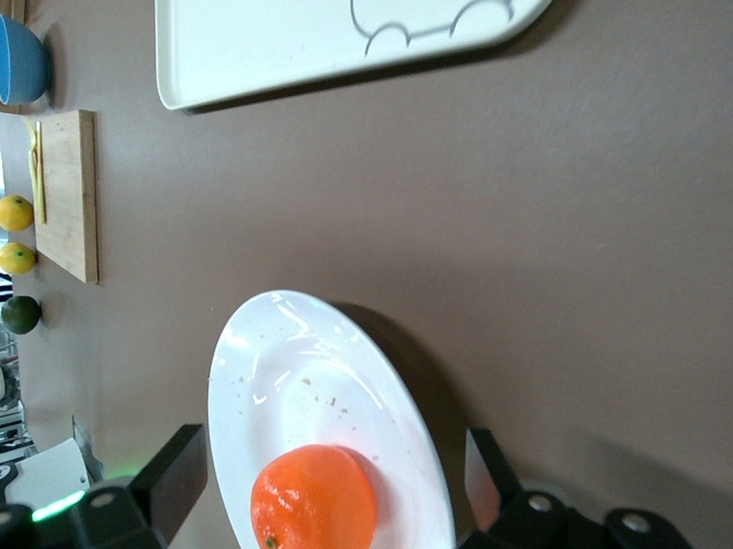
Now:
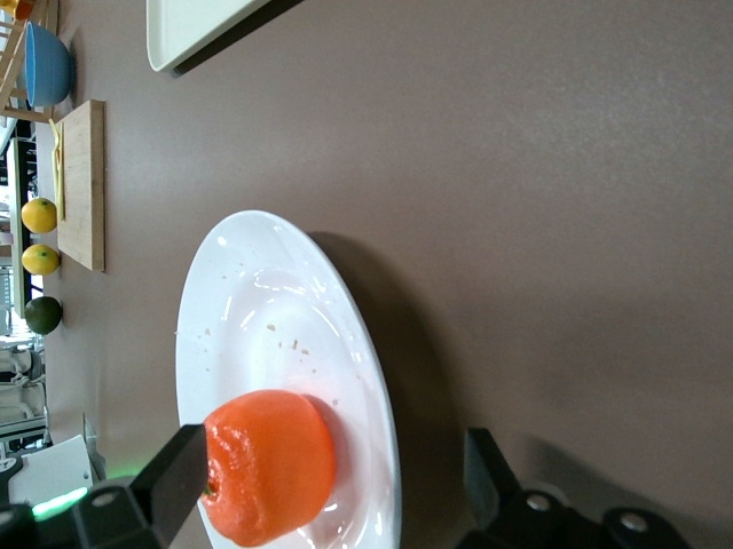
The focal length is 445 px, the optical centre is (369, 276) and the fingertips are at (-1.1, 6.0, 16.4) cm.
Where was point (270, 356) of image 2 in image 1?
[306, 407]
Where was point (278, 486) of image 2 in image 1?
[336, 541]
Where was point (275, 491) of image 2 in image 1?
[333, 543]
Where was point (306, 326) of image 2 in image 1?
[344, 387]
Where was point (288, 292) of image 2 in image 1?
[325, 356]
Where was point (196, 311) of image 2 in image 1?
[230, 361]
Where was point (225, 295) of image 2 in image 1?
[260, 350]
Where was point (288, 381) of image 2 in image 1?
[326, 433]
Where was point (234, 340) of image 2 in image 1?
[268, 388]
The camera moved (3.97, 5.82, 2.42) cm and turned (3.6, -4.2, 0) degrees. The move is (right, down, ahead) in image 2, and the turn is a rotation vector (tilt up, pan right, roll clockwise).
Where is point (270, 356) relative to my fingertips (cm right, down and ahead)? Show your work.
Same point in image 1: (306, 407)
Lens distortion: small
Without the rotation = (306, 407) rotated by (-3.6, 4.2, 0) degrees = (338, 437)
Disparity in y = 437 - 356 = 81 px
Pixels from centre = 437 - 276 = 161 px
Depth = (focal length * move down - pixels from centre * move ahead) / disparity = (445 * 5.82 - 161 * 2.42) / 81 = (2589.9 - 389.62) / 81 = 2200.28 / 81 = 27.2 cm
Right of the camera = (x - centre x) * depth / focal length = (270 - 369) * 27.2 / 445 = -6.1 cm
Down from the camera = (y - centre y) * depth / focal length = (356 - 276) * 27.2 / 445 = 4.9 cm
From the fingertips = (right, down, depth) - fingertips = (-6.1, 4.9, 27.2) - (-1.1, 6.0, 16.4) = (-5.0, -1.1, 10.8) cm
Between the fingers? no
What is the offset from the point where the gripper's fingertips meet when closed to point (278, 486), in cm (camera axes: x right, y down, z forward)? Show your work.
Same point in image 1: (336, 541)
Lens distortion: small
Without the rotation = (336, 541) rotated by (-3.6, 4.2, 0) degrees = (368, 580)
Disparity in y = 580 - 486 = 94 px
Pixels from centre = 580 - 276 = 304 px
Depth = (focal length * move down - pixels from centre * move ahead) / disparity = (445 * 5.82 - 304 * 2.42) / 94 = (2589.9 - 735.68) / 94 = 1854.22 / 94 = 19.7 cm
Right of the camera = (x - centre x) * depth / focal length = (278 - 369) * 19.7 / 445 = -4.0 cm
Down from the camera = (y - centre y) * depth / focal length = (486 - 276) * 19.7 / 445 = 9.3 cm
From the fingertips = (right, down, depth) - fingertips = (-4.0, 9.3, 19.7) - (-1.1, 6.0, 16.4) = (-2.9, 3.3, 3.3) cm
Between the fingers? no
